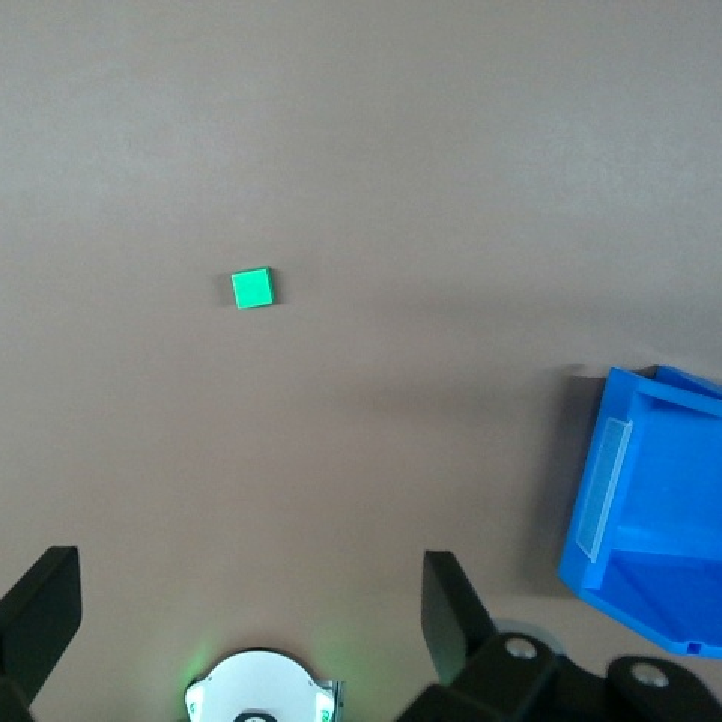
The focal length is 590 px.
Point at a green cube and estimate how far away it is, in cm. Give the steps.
Location: (253, 288)
Edges: (234, 291), (274, 285)
Size in the image = sqrt((274 - 234)^2 + (291 - 285)^2) = 40 px
Actual size ≈ 4.1 cm
Depth = focal length * actual size / size in the image = 590 * 4.1 / 40 = 60.5 cm
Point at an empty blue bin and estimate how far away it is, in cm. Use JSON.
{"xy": [647, 497], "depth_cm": 65.5}
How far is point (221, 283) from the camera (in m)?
0.62
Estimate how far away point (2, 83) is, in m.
0.58
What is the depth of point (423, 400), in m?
0.64
